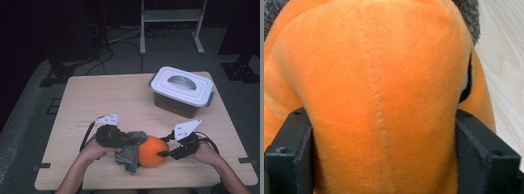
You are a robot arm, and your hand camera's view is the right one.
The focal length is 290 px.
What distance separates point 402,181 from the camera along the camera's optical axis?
3.18 inches

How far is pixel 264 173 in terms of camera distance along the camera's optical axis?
0.206ft

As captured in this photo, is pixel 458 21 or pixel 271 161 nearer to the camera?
pixel 271 161

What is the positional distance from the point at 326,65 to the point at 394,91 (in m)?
0.02

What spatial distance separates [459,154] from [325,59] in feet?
0.16

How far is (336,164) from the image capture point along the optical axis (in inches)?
3.13

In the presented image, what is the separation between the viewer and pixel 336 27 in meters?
0.08

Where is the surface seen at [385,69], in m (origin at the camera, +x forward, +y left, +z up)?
(0.076, 0.003, 0.007)

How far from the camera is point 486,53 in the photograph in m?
0.28

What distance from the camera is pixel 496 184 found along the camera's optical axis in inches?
2.95

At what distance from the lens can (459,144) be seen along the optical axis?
8.9 centimetres

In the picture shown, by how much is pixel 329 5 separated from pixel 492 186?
63mm

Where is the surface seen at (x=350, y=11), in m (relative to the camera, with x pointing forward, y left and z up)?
(0.076, 0.012, 0.023)

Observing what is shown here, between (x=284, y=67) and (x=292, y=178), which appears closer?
(x=292, y=178)

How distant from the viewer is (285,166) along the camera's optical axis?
0.07 m

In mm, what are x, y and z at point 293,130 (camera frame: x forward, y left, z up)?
(79, 29, -9)

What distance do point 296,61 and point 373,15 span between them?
2.6cm

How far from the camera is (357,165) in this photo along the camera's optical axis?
0.258ft

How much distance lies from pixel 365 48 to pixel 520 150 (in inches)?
7.05

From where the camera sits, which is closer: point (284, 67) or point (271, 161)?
point (271, 161)

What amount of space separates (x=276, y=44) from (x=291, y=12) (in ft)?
0.04
